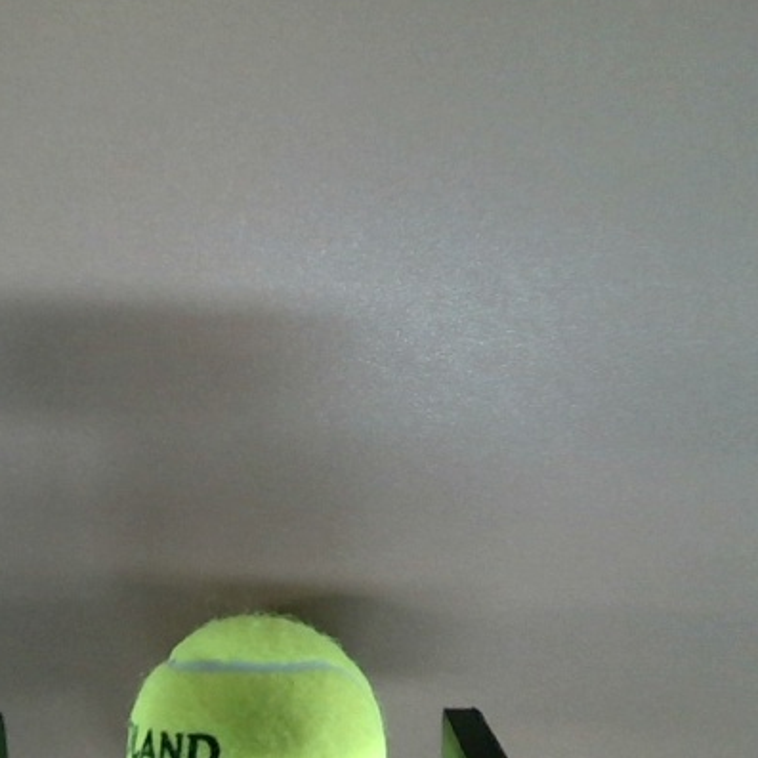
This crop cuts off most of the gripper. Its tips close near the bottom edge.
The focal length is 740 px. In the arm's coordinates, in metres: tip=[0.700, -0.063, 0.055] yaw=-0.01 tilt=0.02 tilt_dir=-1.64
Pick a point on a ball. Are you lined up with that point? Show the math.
Ball: pixel (258, 755)
Going straight down, the gripper lands at: (224, 724)
Offset right in the image ~ 0.007 m
Offset up in the image ~ -0.005 m
Image right, in the arm's axes = (cos(yaw), sin(yaw)) = (cos(-0.01), sin(-0.01)) = (1.000, -0.010)
Image up, in the arm's axes = (-sin(yaw), cos(yaw)) = (0.010, 1.000)
Move = offset right * image right + offset up * image up = 0.007 * (1.000, -0.010) + (-0.005) * (0.010, 1.000) = (0.007, -0.005) m
New position = tip + move = (0.700, -0.063) + (0.007, -0.005) = (0.707, -0.068) m
Length of the move = sqrt(0.007**2 + (-0.005)**2) = 0.009 m
Lined up (within 0.02 m)? 0.009 < 0.02, so yes
